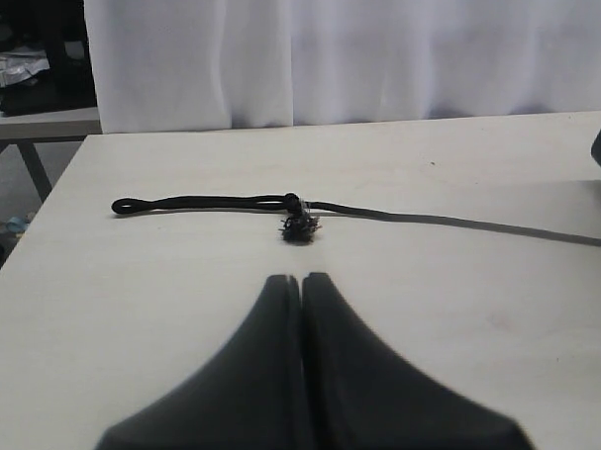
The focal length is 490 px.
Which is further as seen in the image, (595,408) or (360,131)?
(360,131)

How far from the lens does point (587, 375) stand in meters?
0.336

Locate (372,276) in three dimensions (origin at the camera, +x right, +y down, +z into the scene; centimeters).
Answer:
(6.1, 4.4, 41.8)

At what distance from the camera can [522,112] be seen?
2.347 ft

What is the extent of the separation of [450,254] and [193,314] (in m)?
0.230

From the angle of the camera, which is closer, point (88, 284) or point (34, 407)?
point (34, 407)

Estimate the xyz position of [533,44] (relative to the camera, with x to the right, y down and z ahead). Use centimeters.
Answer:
(31.5, -24.5, 65.7)

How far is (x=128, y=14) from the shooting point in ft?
1.859

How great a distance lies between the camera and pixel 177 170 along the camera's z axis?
57.2 centimetres

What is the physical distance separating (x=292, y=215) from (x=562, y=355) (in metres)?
0.255

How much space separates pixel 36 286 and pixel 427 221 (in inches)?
14.06

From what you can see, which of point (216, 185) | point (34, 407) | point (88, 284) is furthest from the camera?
point (216, 185)

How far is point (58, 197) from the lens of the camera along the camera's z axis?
1.714 feet

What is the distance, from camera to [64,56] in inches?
28.54

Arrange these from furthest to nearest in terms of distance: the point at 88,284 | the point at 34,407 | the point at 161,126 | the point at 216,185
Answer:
1. the point at 161,126
2. the point at 216,185
3. the point at 88,284
4. the point at 34,407

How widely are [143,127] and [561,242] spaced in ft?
1.691

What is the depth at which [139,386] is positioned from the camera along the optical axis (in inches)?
12.91

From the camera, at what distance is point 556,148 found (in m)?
0.618

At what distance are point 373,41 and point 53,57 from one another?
474mm

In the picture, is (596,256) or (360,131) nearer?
(596,256)

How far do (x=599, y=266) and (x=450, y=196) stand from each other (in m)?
0.152

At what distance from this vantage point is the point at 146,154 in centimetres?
60.6

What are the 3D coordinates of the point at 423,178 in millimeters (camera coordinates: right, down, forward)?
(140, -53, 556)
